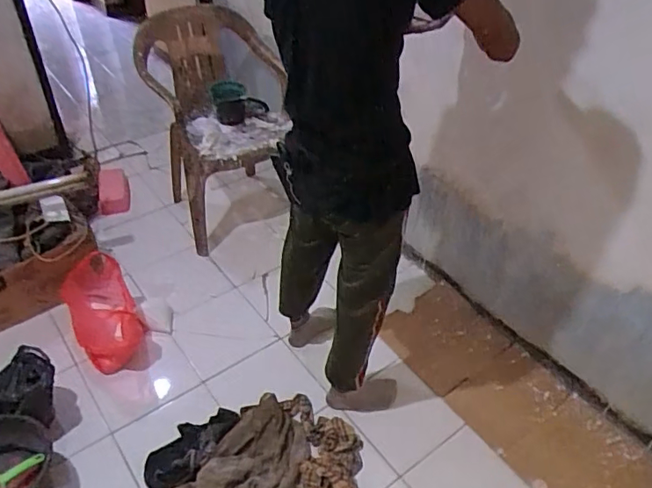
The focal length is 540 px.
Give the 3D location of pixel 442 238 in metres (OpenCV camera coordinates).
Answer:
(0.421, -0.021, 1.952)

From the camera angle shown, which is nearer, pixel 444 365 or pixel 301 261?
pixel 301 261

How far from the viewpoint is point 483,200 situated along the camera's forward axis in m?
1.777

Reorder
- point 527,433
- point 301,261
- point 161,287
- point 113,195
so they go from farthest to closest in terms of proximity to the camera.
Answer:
point 113,195, point 161,287, point 527,433, point 301,261

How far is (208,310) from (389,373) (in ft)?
2.299

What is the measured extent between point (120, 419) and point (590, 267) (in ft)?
4.998

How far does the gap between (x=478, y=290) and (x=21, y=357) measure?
57.57 inches

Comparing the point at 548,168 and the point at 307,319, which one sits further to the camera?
the point at 307,319

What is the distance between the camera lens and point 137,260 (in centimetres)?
221.4

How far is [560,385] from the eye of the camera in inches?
68.88

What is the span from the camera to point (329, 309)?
6.417ft

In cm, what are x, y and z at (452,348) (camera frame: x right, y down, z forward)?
(44.4, 36.4, 189.1)

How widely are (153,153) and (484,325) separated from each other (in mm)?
1844

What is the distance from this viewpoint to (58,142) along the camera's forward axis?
8.366ft

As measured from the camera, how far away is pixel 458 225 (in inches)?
74.18

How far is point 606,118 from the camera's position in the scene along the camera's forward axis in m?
1.381

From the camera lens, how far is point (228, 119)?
2.203 metres

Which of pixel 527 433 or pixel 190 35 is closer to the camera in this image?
pixel 527 433

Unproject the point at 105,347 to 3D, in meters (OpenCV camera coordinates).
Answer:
(-0.727, 0.340, 1.778)

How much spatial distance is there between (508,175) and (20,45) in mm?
2070

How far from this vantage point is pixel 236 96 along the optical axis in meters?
2.159

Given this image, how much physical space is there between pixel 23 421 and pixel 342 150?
3.623 feet

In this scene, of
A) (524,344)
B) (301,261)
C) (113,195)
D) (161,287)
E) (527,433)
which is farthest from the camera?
(113,195)
